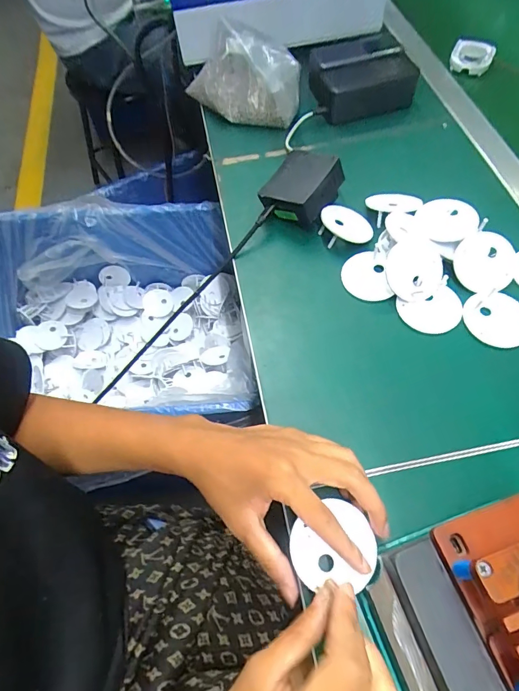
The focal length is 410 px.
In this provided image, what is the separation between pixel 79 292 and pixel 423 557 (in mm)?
762

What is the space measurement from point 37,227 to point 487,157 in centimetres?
70.3

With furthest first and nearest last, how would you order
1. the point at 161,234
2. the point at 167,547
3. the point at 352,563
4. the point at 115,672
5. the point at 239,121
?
the point at 161,234 → the point at 239,121 → the point at 167,547 → the point at 115,672 → the point at 352,563

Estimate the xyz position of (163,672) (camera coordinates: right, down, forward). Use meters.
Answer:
(-0.088, 0.300, 0.375)

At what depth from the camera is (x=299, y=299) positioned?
436mm

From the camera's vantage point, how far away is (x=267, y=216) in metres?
0.47

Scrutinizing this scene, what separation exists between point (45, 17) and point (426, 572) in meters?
1.06

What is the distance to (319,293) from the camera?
43.5 cm

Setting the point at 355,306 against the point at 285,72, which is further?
the point at 285,72

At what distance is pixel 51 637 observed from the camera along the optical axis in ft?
1.02

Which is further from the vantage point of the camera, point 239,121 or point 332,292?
point 239,121

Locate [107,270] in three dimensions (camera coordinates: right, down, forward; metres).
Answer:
(-0.301, -0.149, 0.811)

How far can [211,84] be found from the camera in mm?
541

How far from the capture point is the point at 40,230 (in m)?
0.70

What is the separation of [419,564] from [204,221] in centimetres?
62.5

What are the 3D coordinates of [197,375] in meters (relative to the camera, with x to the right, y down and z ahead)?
(-0.115, 0.056, 0.761)

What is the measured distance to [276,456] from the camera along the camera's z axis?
0.982ft

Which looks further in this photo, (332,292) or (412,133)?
(412,133)

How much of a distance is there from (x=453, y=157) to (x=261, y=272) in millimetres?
326

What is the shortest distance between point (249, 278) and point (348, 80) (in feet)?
1.04

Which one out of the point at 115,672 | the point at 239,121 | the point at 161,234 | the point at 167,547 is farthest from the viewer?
the point at 161,234

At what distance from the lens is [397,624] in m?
0.26

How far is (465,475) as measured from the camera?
0.34 meters
